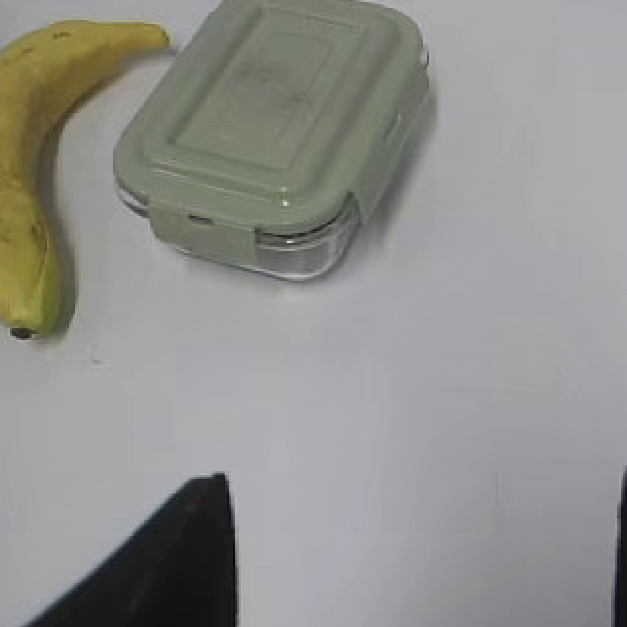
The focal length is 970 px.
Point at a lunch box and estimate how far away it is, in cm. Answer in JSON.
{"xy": [275, 125], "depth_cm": 40.1}
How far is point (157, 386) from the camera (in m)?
0.398
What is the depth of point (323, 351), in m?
0.406
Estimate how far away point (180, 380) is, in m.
0.399
